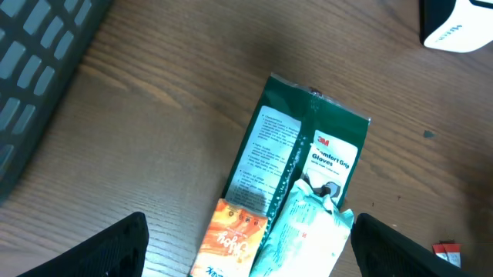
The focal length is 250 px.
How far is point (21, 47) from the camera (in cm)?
17.0
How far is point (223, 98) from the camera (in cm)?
29.1
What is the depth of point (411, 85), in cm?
34.0
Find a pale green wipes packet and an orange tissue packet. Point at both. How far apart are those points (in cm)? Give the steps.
Pale green wipes packet: at (300, 253), depth ≈ 24.5 cm
Orange tissue packet: at (232, 241), depth ≈ 23.2 cm
Offset in the image plane ≈ 6.9 cm
Depth offset = 24.5 − 23.2 = 1.3 cm
Straight-line distance = √(offset in the image plane² + depth offset²) = √(6.9² + 1.3²) = 7.0 cm
